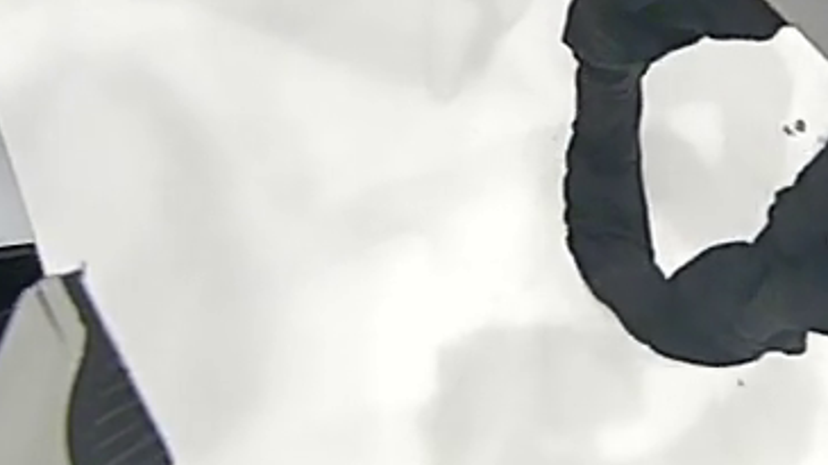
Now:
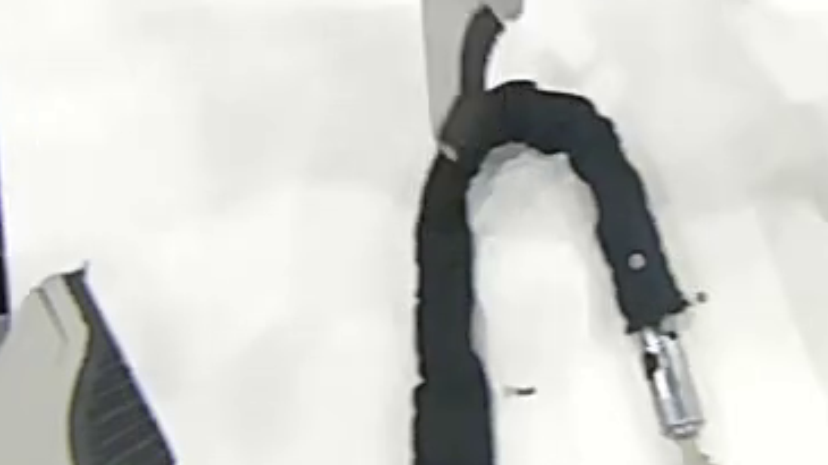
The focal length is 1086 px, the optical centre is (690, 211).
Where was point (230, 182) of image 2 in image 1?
out of view
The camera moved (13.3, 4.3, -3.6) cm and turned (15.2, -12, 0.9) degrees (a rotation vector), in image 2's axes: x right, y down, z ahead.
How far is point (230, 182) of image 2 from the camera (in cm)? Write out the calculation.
Match in image 1: out of view, so can't triangulate
Depth by eye ≈ 50.1 cm
